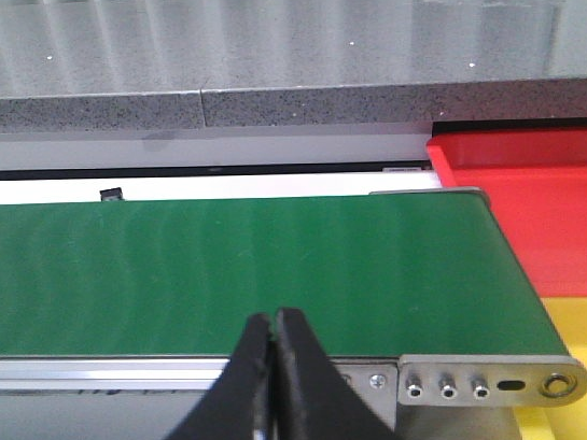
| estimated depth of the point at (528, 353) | 24.0cm. |
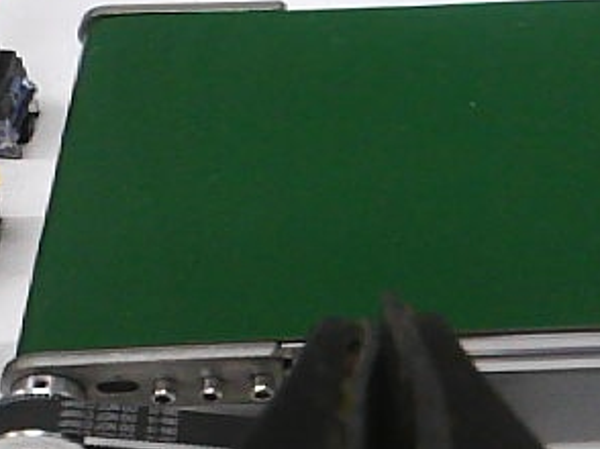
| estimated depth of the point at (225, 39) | 38.0cm. |
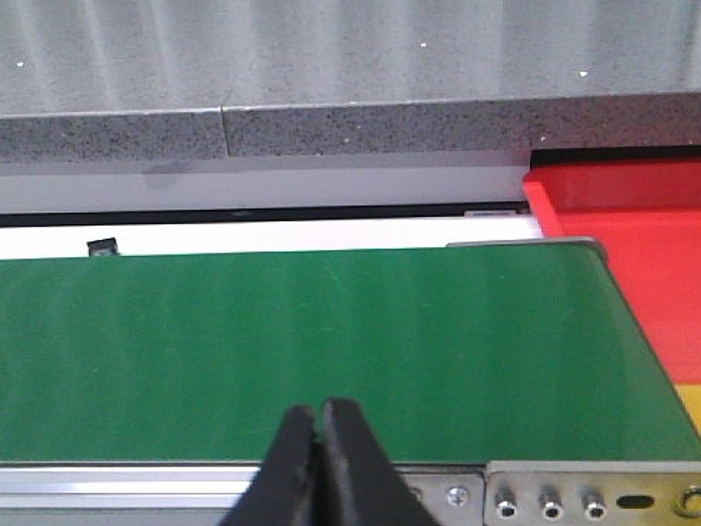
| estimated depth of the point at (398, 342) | 30.2cm. |
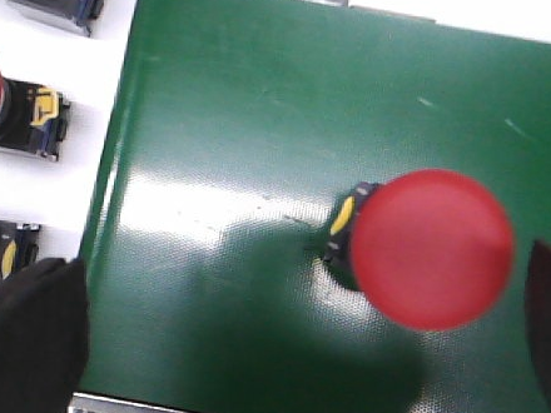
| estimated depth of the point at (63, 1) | 25.8cm. |
